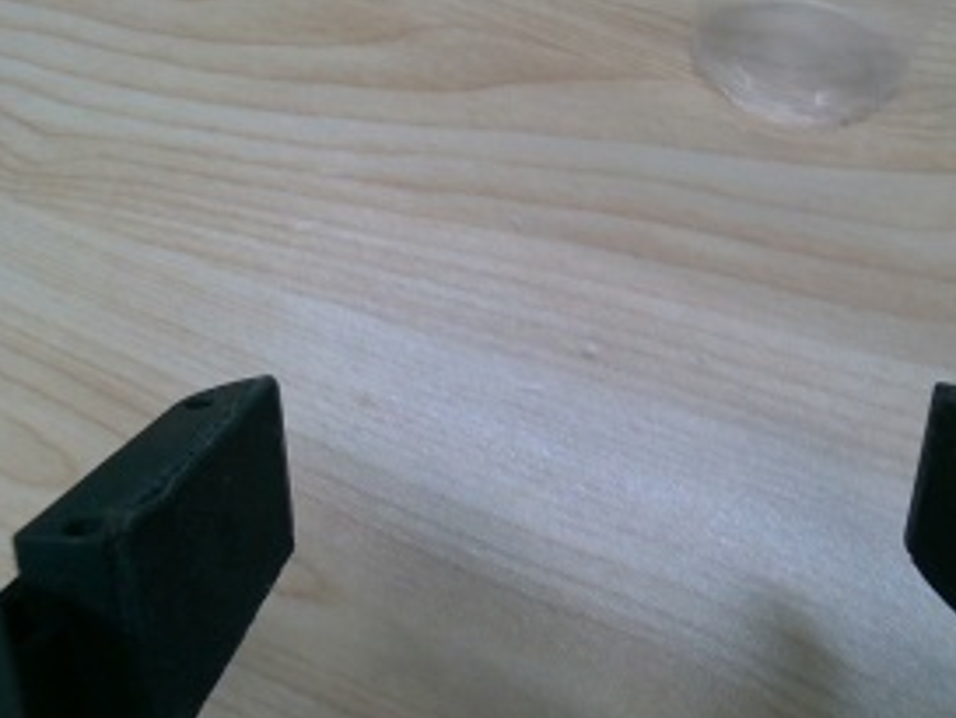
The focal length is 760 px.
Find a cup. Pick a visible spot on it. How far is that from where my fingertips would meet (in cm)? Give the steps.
Where the fingertips would meet: at (594, 436), depth ~ 11.2 cm
Cup: at (807, 36), depth ~ 15.4 cm
Ahead = object depth - fingertip depth = 15.4 - 11.2 = 4.2 cm
Right of the fingertips ~ 4.7 cm
Down from the fingertips ~ -7.9 cm
Distance = sqrt(ahead**2 + right**2 + down**2) = sqrt(4.2**2 + 4.7**2 + (-7.9)**2) = 10.1 cm
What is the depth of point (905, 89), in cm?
17.6
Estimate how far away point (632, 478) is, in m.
0.127
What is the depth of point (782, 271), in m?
0.149
